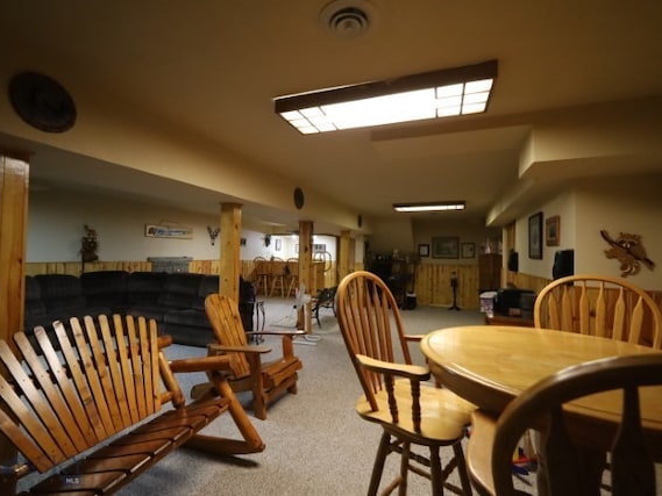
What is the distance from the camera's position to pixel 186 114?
2.21 m

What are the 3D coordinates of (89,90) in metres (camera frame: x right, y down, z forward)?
(-1.38, -0.90, 1.78)

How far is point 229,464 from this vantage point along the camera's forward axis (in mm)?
1886

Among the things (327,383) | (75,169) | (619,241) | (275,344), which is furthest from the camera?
(275,344)

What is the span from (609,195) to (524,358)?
2188 mm

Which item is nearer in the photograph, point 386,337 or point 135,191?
point 386,337

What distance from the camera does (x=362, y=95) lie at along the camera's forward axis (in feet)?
6.06

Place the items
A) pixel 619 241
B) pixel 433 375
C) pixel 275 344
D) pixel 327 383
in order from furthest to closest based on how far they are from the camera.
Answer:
pixel 275 344
pixel 327 383
pixel 619 241
pixel 433 375

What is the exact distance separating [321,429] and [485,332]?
137cm

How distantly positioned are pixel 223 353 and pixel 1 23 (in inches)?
88.8

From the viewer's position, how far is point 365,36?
56.1 inches

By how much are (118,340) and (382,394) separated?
4.63 ft

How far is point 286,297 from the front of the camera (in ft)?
31.2

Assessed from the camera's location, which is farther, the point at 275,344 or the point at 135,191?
the point at 275,344

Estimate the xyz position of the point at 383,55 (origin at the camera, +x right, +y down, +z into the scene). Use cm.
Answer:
(25, -93, 156)

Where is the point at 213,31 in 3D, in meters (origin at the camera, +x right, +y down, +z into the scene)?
(-0.52, -0.95, 1.38)

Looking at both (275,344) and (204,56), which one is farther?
(275,344)

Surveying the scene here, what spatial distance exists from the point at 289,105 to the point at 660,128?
2211mm

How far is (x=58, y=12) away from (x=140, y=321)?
1.49 m

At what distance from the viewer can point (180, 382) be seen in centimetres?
312

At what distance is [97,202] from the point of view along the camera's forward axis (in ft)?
17.7

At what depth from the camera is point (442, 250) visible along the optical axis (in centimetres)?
892

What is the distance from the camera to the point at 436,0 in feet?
4.02
